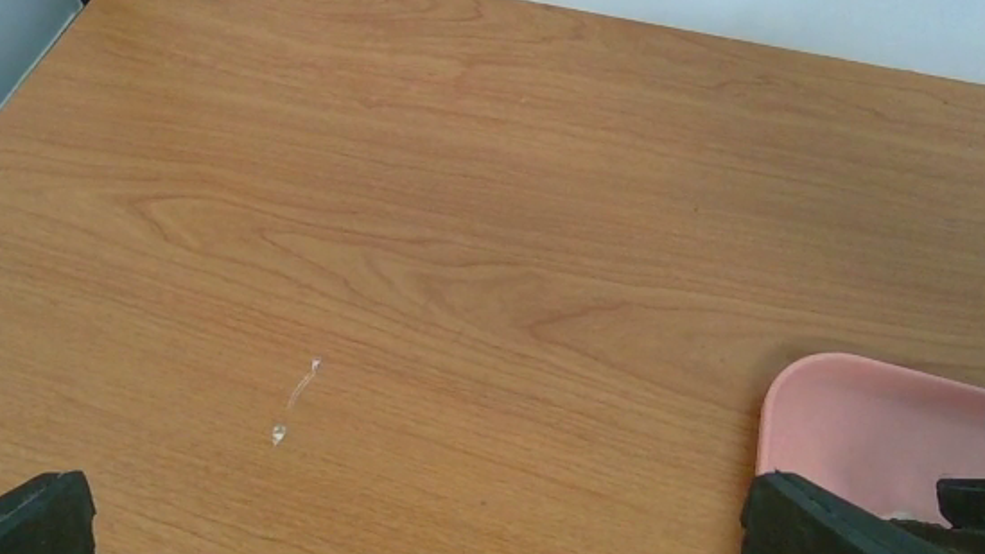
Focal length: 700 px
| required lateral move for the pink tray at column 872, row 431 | right |
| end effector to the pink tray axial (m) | 0.151 |
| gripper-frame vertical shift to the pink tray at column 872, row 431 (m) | 0.103 down |
